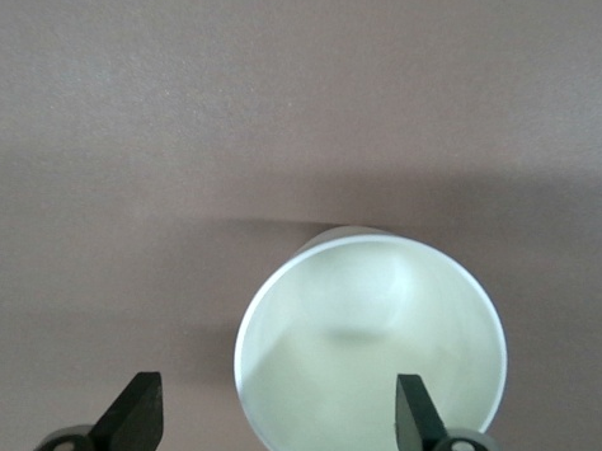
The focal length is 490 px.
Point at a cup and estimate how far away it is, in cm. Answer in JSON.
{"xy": [368, 305], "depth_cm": 22.0}
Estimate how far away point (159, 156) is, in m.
0.213
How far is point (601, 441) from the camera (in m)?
0.230
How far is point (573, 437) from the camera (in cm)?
23.0
